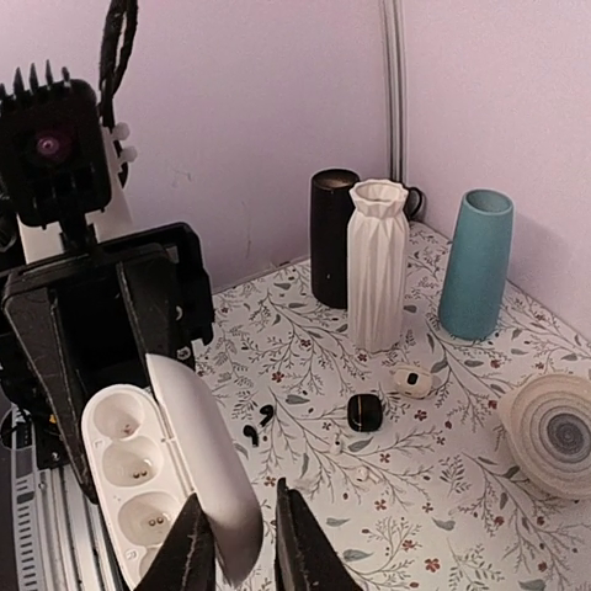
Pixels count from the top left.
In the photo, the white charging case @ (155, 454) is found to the left of the gripper.
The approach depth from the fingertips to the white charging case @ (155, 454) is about 15 mm.
